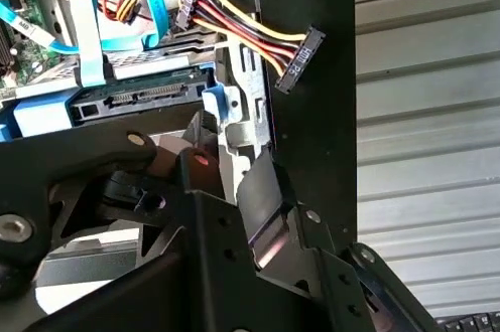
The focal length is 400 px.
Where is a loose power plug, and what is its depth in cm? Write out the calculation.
Location: (298, 59)
Endpoints: (280, 91), (319, 31)
Size in the image = √((319 - 280)² + (91 - 31)²) = 72 px
Real size ≈ 2.4 cm
Distance from the camera = focal length · real size / size in the image = 400 · 2.4 / 72 = 13.3 cm
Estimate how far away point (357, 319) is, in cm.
8.6
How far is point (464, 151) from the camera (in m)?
0.362
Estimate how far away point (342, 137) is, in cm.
17.2
